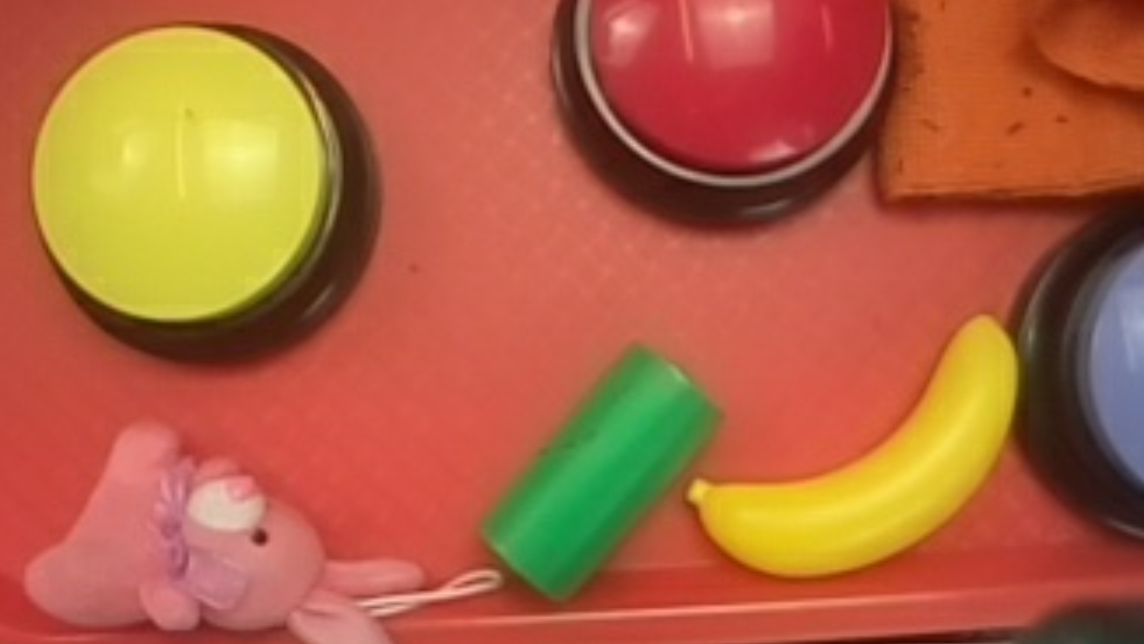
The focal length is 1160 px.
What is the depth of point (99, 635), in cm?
27.9
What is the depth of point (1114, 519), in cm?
28.9
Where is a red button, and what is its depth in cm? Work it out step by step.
Location: (736, 33)
Edge pixels: (579, 37), (886, 16)
Size in pixels = √((886 − 579)² + (37 − 16)²) = 308 px
Real size ≈ 7.4 cm
Distance from the camera = focal length × real size / size in pixels = 1160 × 7.4 / 308 = 27.9 cm
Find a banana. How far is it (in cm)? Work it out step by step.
Location: (865, 470)
Edge pixels: (731, 557), (1020, 387)
Size in pixels = √((1020 − 731)² + (557 − 387)²) = 335 px
Real size ≈ 8.3 cm
Distance from the camera = focal length × real size / size in pixels = 1160 × 8.3 / 335 = 28.7 cm
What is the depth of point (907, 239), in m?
0.300
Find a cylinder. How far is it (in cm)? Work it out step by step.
Location: (596, 470)
Edge pixels: (518, 576), (687, 375)
Size in pixels = √((687 − 518)² + (576 − 375)²) = 263 px
Real size ≈ 6.1 cm
Distance from the camera = focal length × real size / size in pixels = 1160 × 6.1 / 263 = 26.9 cm
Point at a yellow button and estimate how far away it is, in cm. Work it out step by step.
Location: (190, 180)
Edge pixels: (33, 175), (330, 175)
Size in pixels = 330 − 33 = 297 px
Real size ≈ 6.9 cm
Distance from the camera = focal length × real size / size in pixels = 1160 × 6.9 / 297 = 26.9 cm
